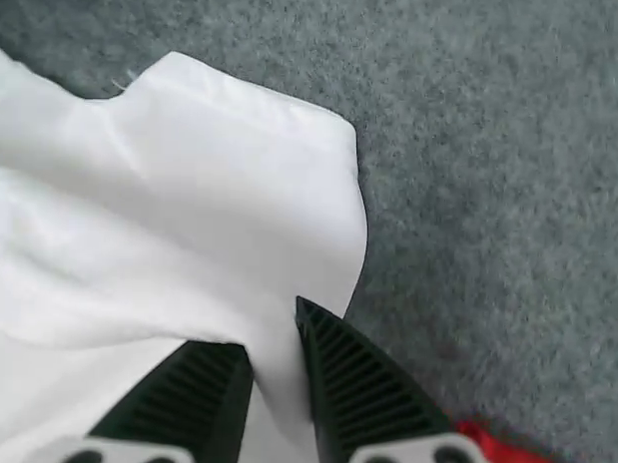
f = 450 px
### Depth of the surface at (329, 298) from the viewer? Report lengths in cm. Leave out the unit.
20.2

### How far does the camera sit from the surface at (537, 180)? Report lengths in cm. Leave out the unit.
25.6

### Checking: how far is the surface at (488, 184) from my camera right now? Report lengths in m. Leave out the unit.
0.246

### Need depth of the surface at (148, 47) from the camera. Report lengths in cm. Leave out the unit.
19.5

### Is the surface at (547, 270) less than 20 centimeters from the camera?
No

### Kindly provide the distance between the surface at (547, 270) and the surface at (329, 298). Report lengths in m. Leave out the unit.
0.139

